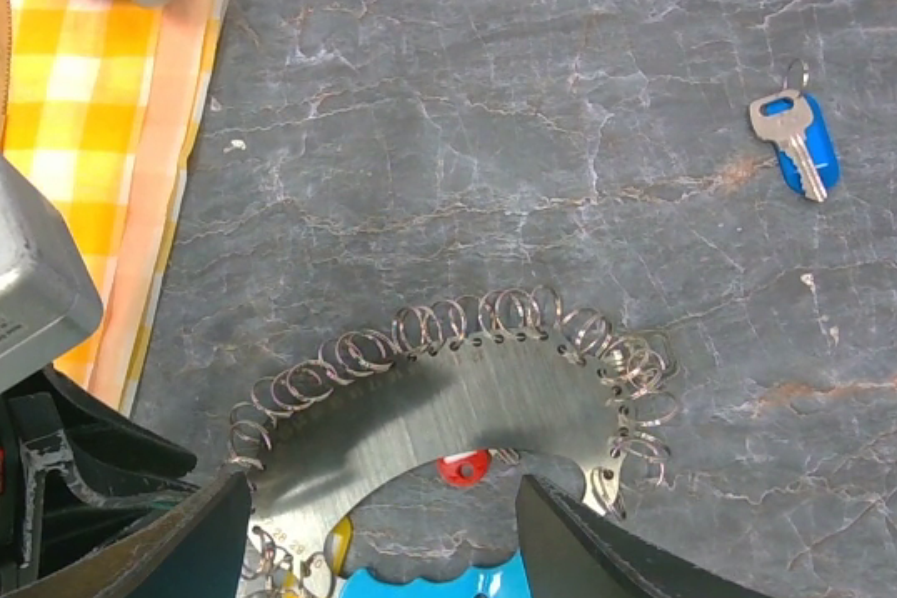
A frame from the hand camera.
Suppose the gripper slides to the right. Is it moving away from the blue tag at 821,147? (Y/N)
N

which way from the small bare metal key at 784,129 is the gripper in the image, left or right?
Left

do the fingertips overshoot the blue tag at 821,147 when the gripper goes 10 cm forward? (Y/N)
N

